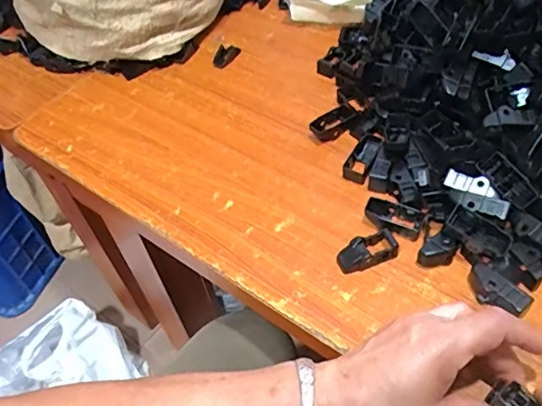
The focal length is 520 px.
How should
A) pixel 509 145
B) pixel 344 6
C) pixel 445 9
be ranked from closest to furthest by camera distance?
pixel 509 145, pixel 445 9, pixel 344 6

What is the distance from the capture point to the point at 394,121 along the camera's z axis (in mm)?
516

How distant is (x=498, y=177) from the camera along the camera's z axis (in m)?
0.457

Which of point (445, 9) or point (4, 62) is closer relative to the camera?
point (445, 9)

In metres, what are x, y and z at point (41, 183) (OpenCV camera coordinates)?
(-0.368, -0.031, 0.842)

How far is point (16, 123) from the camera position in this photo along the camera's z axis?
0.596m

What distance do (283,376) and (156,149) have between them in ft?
0.992

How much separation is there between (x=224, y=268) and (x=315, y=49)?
32.2 cm

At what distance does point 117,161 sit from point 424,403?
0.382m

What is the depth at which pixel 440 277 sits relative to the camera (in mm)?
429

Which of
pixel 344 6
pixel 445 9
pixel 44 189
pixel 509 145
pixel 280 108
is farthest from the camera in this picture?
pixel 44 189

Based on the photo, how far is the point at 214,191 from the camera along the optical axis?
0.508 m

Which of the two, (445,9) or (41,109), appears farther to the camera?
(41,109)

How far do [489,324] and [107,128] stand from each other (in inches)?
17.37

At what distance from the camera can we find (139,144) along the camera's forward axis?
21.83 inches

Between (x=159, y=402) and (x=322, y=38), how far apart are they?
0.484 meters

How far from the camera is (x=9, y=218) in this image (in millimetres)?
1025

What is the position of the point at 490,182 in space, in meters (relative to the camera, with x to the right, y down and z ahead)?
(0.183, -0.017, 0.437)

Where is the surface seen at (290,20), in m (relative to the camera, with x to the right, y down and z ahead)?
(0.026, -0.241, 0.691)

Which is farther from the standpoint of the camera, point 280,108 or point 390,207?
point 280,108

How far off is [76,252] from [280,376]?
0.784 m

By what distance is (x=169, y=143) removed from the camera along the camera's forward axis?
0.557 m

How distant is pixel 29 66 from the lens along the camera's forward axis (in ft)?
2.229
